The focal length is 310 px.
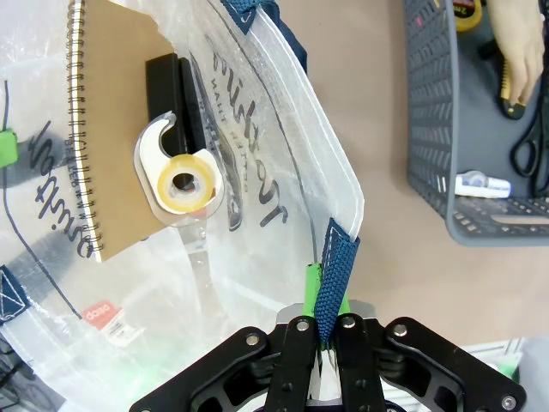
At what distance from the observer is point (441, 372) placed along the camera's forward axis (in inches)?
2.96

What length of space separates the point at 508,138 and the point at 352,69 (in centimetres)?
19.2

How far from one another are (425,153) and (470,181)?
10.0cm

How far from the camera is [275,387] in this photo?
0.08 m

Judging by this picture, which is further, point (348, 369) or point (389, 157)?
point (389, 157)

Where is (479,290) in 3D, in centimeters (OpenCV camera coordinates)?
(25.2, 9.1, 31.1)

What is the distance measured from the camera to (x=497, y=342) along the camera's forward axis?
12.63 inches

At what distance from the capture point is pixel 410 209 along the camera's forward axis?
1.004ft

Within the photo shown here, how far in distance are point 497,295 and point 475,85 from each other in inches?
9.92

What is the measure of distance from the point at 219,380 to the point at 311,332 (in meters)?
0.04

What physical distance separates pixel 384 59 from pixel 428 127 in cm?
11.1

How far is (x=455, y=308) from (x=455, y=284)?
0.03 meters

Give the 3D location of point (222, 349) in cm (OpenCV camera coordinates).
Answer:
(-1.6, 4.4, 9.6)

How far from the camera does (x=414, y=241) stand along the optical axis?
12.28 inches

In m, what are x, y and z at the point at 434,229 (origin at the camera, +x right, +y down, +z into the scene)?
(0.177, 0.016, 0.306)

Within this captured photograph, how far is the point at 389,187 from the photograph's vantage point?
0.30 m

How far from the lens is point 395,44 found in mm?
271

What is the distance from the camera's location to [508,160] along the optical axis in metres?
0.27

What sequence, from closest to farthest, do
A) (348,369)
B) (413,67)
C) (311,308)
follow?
(348,369), (311,308), (413,67)

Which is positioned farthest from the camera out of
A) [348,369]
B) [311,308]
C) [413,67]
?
[413,67]

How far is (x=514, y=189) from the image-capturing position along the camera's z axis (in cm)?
27.7

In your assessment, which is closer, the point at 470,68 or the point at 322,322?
the point at 322,322

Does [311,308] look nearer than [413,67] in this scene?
Yes
